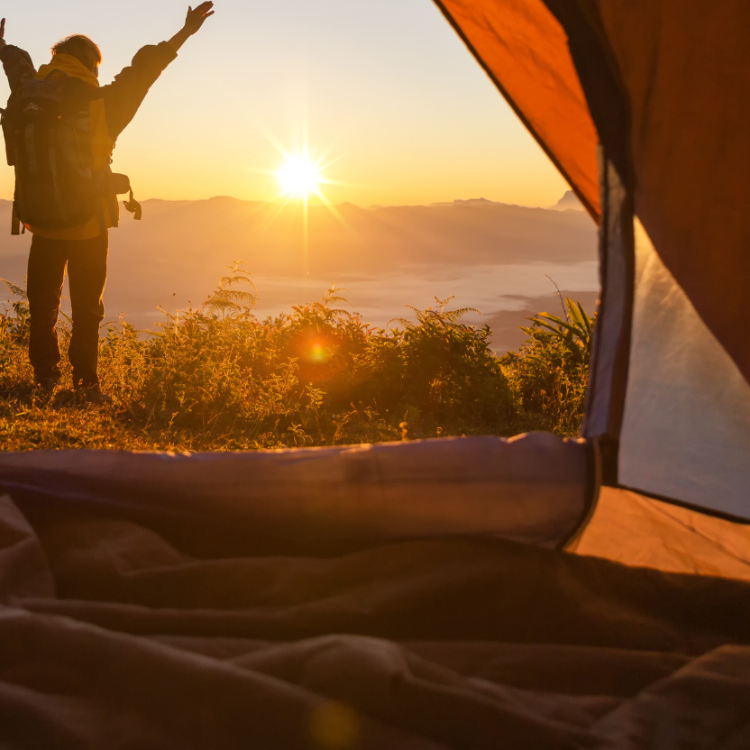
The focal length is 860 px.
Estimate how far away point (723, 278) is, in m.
2.44
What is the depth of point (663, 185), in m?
2.45
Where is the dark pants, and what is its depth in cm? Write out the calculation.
Pixel: (81, 303)
Edges: (68, 241), (75, 386)
Size in pixels = √((75 − 68)² + (386 − 241)²) = 145 px
True size ≈ 72.0 cm
Depth = focal length × true size / size in pixels = 860 × 72.0 / 145 = 427.0 cm
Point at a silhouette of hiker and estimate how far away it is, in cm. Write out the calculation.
Pixel: (73, 180)
Edges: (52, 388), (85, 38)
Size in pixels = √((85 − 52)² + (388 − 38)²) = 352 px
True size ≈ 164.5 cm
Depth = focal length × true size / size in pixels = 860 × 164.5 / 352 = 401.9 cm
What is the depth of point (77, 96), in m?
3.97
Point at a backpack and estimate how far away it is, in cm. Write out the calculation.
Pixel: (52, 154)
Edges: (43, 78), (62, 227)
Size in pixels = √((62 − 43)² + (227 − 78)²) = 150 px
True size ≈ 69.1 cm
Depth = focal length × true size / size in pixels = 860 × 69.1 / 150 = 396.2 cm
